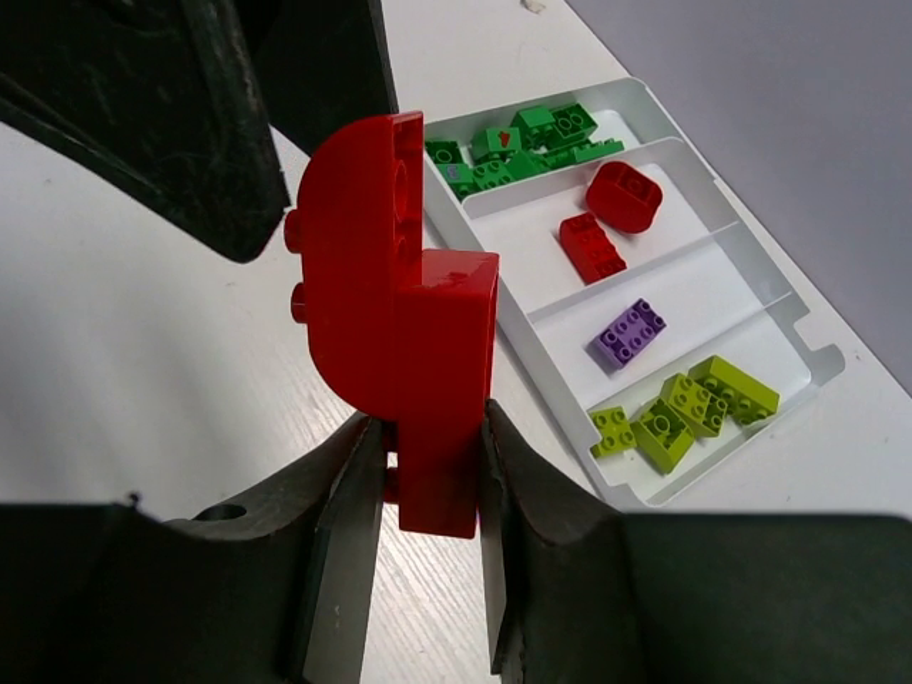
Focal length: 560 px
Is the strip of image to the left of the white tray at (698,264) narrower than the strip to its right?
=> no
Would you need to subtract from the purple lego at (634,328)'s x-coordinate to reach the centre's x?
=> yes
